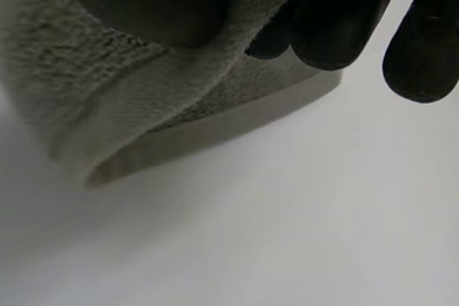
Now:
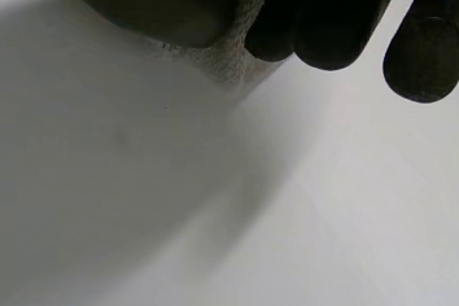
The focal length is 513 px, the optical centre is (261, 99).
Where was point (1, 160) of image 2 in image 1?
[0, 218]
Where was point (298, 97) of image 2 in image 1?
[235, 185]
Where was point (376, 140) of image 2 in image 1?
[296, 225]
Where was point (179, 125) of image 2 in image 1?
[126, 202]
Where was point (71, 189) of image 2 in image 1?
[37, 241]
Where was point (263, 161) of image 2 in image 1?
[183, 234]
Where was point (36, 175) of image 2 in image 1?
[18, 230]
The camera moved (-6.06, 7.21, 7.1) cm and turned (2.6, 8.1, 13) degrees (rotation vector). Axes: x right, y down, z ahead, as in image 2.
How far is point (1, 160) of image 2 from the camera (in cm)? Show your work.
Same point in image 1: (0, 218)
Lens distortion: small
Corrected for the turn = (0, 218) rotated by (-2.6, -8.1, -13) degrees = (-62, 324)
Disparity in y = 324 - 160 = 164 px
Pixels from centre = 324 - 99 = 225 px
Depth = (focal length × move down - pixels from centre × move ahead) / disparity = (513 × 7.21 - 225 × 7.1) / 164 = (3698.73 - 1597.5) / 164 = 2101.23 / 164 = 12.8 cm
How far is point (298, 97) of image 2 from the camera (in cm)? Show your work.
Same point in image 1: (235, 185)
Lens distortion: small
Corrected for the turn = (235, 185) rotated by (-2.6, -8.1, -13) degrees = (185, 222)
Disparity in y = 222 - 97 = 125 px
Pixels from centre = 222 - 99 = 123 px
Depth = (focal length × move down - pixels from centre × move ahead) / disparity = (513 × 7.21 - 123 × 7.1) / 125 = (3698.73 - 873.3) / 125 = 2825.43 / 125 = 22.6 cm
